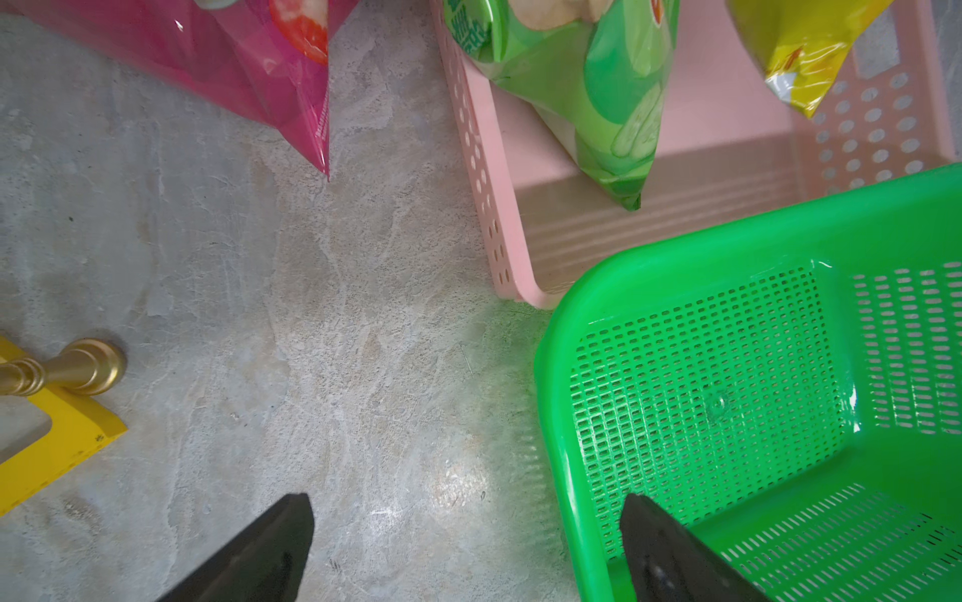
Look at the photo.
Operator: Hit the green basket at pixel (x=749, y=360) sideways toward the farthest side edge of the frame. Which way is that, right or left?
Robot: left
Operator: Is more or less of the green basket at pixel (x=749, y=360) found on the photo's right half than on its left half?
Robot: more
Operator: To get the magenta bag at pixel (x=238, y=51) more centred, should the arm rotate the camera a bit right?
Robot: no
